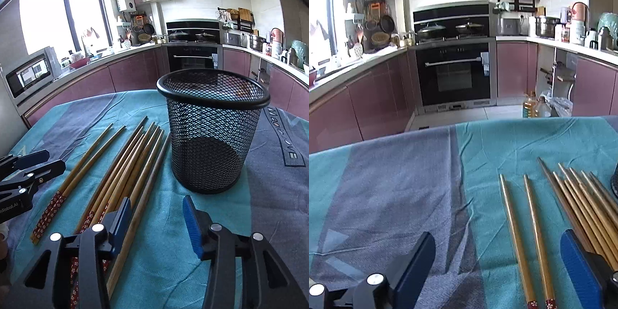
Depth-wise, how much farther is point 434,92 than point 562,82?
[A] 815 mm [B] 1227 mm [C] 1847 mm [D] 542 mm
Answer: A
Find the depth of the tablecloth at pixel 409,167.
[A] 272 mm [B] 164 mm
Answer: A
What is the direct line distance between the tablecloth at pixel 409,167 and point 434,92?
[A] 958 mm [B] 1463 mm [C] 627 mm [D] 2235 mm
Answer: D
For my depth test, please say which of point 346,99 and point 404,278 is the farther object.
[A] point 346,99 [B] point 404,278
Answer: A
